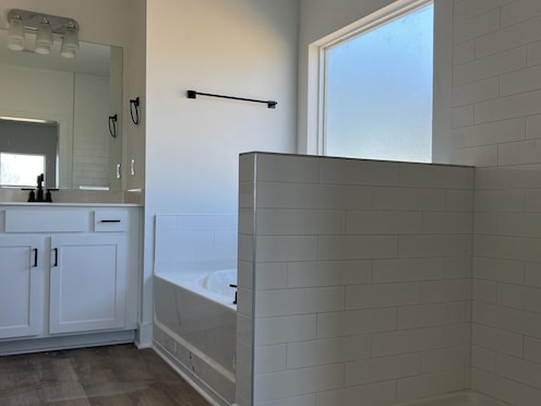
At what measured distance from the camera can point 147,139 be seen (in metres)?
3.25

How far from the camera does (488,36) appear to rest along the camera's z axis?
7.18ft

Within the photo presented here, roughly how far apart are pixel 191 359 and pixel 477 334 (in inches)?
51.5

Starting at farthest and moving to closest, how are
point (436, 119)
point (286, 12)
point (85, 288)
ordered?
point (286, 12) → point (85, 288) → point (436, 119)

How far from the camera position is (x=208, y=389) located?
7.85 feet

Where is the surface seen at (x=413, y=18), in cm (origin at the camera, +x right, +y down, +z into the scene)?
(77, -100, 288)

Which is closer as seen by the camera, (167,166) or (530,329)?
(530,329)

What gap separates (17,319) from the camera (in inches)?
116

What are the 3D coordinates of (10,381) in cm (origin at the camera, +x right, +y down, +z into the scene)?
(-125, 85, 257)

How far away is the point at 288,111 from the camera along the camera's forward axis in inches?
148

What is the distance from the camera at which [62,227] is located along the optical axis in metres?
3.06

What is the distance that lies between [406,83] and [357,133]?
0.51m

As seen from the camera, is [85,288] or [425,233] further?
[85,288]

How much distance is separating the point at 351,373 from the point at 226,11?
2500 mm

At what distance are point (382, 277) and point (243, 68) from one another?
6.64ft

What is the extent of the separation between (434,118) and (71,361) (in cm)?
226

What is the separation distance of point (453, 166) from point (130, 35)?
2.49 meters

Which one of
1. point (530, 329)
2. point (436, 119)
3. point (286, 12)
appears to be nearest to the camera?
point (530, 329)

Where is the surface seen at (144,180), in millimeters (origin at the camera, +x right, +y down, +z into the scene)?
(-766, -136, 3252)

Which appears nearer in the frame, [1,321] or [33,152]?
[1,321]

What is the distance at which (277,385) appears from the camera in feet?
6.08

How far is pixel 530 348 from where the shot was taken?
6.53 ft

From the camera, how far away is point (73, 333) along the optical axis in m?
3.09
